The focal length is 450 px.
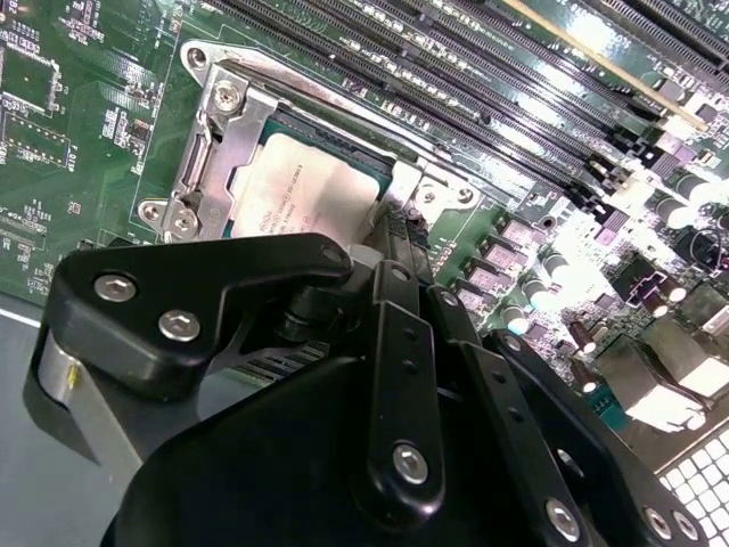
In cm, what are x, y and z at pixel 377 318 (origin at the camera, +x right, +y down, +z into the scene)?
(0.3, 1.0, 9.3)

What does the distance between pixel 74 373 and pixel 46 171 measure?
113 millimetres

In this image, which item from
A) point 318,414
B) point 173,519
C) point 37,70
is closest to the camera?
point 173,519

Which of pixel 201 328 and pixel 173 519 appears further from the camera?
pixel 201 328

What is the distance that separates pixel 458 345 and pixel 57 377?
76mm

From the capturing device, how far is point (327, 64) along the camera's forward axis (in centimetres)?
13.1

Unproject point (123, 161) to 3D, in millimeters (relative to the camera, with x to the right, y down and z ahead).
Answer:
(-80, -37, 149)

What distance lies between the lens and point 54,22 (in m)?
0.13

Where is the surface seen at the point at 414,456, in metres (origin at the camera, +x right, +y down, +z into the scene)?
(0.007, 0.026, 0.064)

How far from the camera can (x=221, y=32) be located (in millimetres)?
129

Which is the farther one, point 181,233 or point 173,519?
point 181,233

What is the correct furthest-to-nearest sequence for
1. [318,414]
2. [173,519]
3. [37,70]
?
[37,70]
[318,414]
[173,519]

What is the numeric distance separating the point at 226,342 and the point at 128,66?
0.314 feet

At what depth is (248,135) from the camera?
0.14 m

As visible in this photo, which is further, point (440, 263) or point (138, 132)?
point (440, 263)

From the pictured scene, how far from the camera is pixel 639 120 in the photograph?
13.2cm

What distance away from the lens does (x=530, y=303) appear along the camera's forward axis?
16.7 cm

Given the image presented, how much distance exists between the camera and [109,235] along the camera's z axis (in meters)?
0.16

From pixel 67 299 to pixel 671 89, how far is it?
163 mm

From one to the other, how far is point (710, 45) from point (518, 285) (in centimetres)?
9.1

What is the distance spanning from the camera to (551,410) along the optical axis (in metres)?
0.10

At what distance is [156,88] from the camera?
5.40 inches
